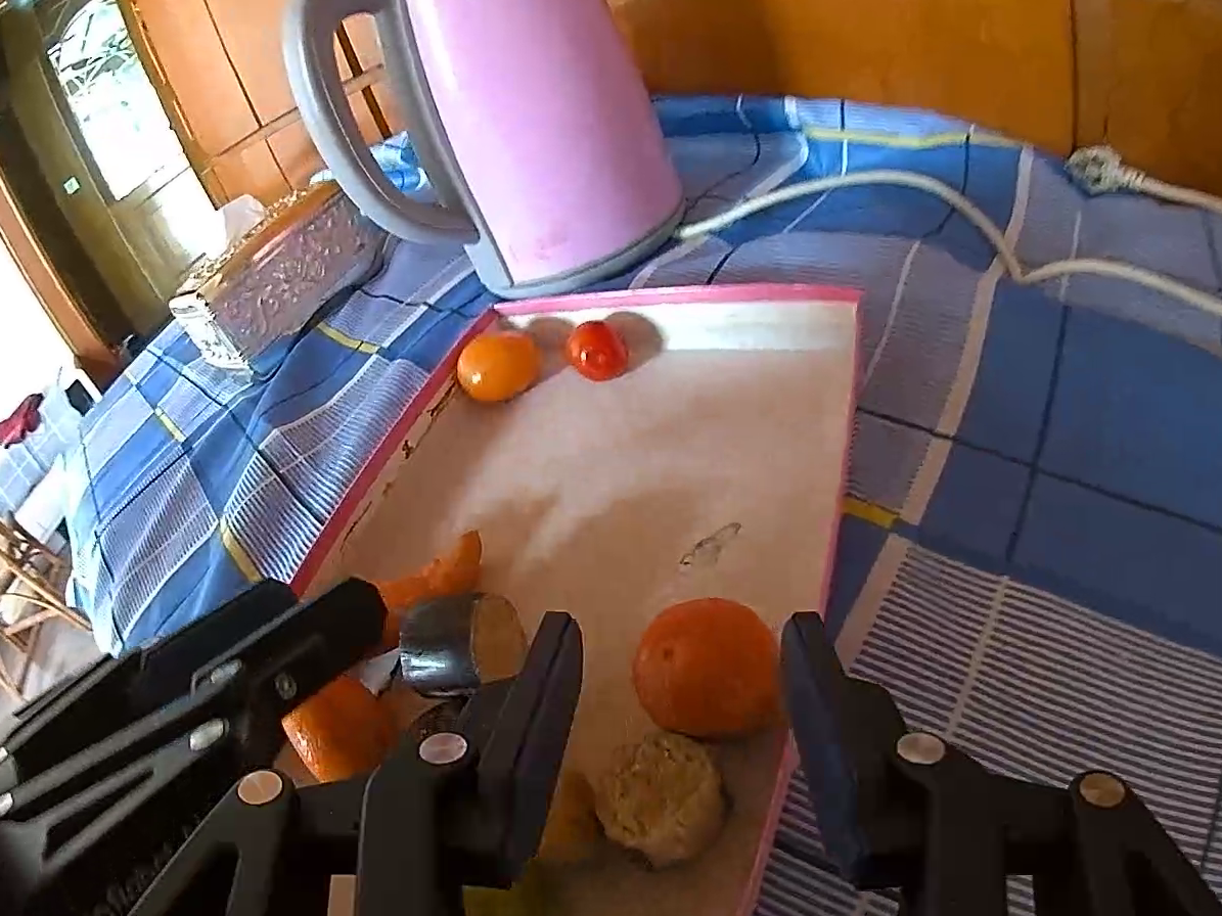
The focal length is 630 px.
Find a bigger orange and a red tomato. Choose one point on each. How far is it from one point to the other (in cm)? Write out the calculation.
Bigger orange: at (707, 668), depth: about 14.7 cm
Red tomato: at (597, 351), depth: about 27.2 cm
Offset in the image plane: about 10.7 cm
Depth offset = 27.2 - 14.7 = 12.5 cm
Distance = sqrt(offset in the image plane^2 + depth offset^2) = sqrt(10.7^2 + 12.5^2) = 16.5 cm
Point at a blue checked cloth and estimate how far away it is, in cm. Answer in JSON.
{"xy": [1155, 514], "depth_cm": 17.9}
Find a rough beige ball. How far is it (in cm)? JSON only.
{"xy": [661, 800], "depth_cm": 13.1}
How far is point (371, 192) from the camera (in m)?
0.270
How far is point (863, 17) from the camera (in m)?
0.340
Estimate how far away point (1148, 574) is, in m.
0.166
